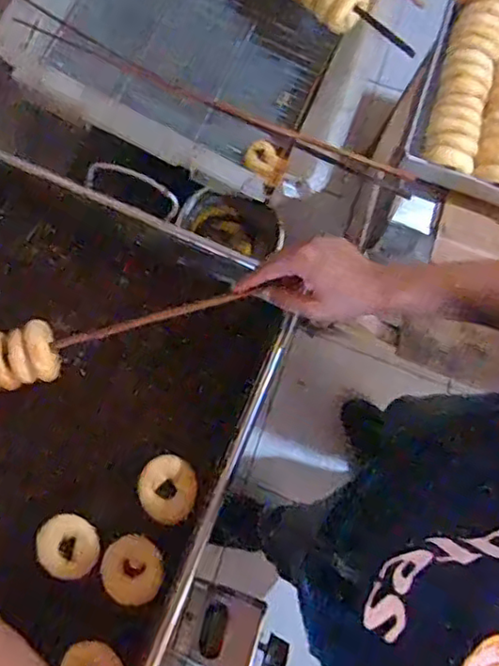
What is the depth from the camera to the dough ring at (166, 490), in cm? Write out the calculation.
Edges: (167, 454), (167, 526)
Real size across the view ≈ 8.8 cm
Size in the image = 526 − 454 = 72 px
Focal length ≈ 620 px
Distance = focal length × real size / size in the image = 620 × 8.8 / 72 = 75.8 cm
